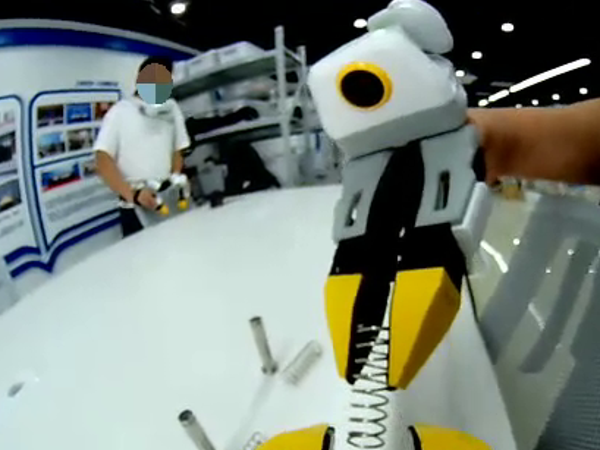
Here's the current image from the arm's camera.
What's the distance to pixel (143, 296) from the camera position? 20.3 in.
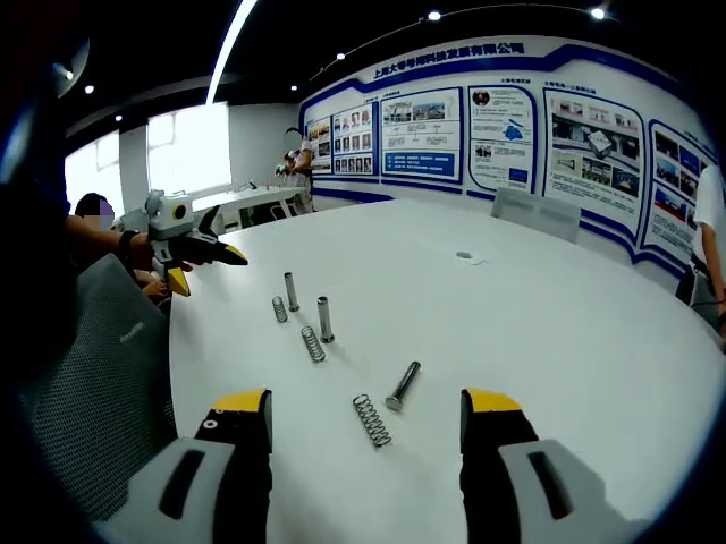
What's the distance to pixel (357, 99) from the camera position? 106.5 in.
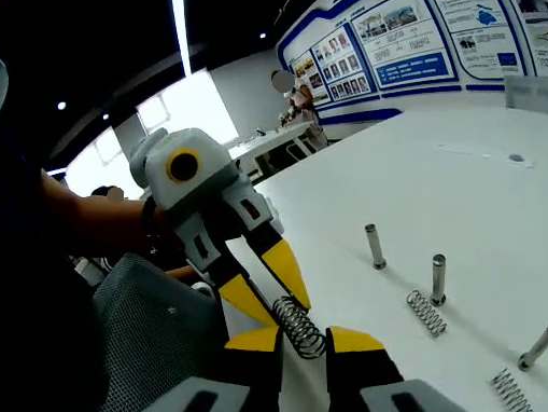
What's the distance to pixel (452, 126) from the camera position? 20.7 in.
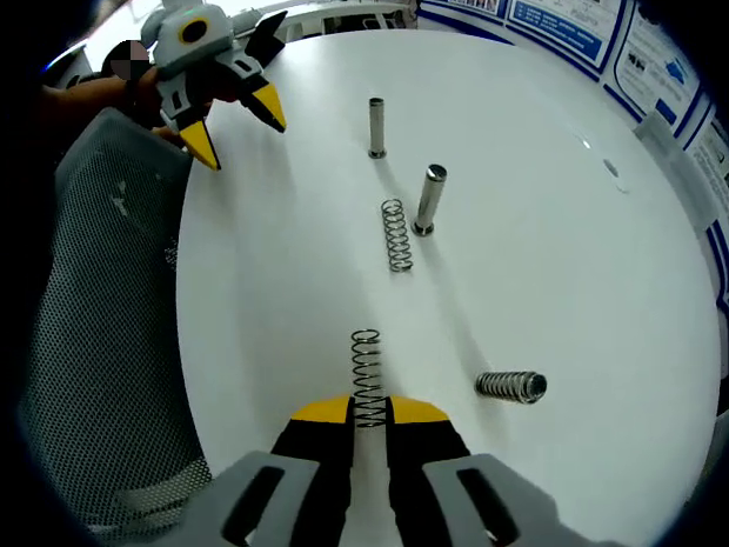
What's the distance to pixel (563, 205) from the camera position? 7.3 in.
